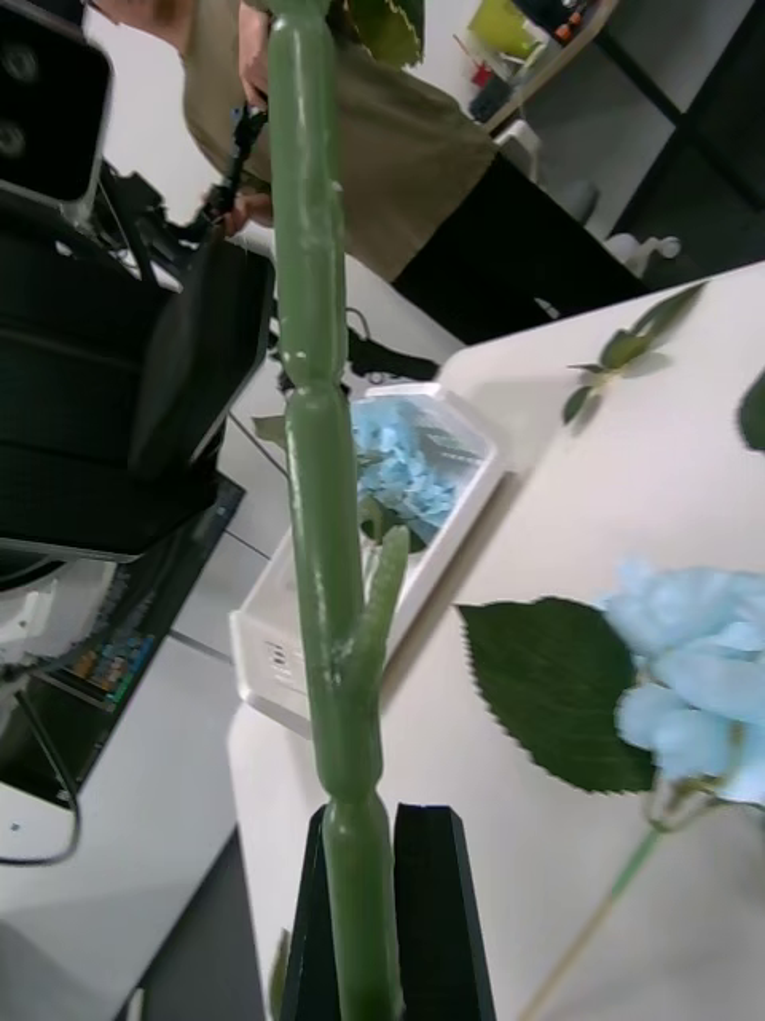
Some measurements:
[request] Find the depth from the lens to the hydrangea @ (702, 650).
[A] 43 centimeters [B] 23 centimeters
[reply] [B]
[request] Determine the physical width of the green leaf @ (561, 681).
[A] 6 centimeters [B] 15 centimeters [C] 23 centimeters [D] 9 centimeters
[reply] [A]
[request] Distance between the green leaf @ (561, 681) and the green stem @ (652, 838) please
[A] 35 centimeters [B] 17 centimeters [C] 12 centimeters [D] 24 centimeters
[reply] [C]
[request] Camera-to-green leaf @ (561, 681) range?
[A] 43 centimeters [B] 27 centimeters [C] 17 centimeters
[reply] [B]
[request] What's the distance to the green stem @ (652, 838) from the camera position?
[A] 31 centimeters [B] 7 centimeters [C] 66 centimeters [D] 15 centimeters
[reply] [A]
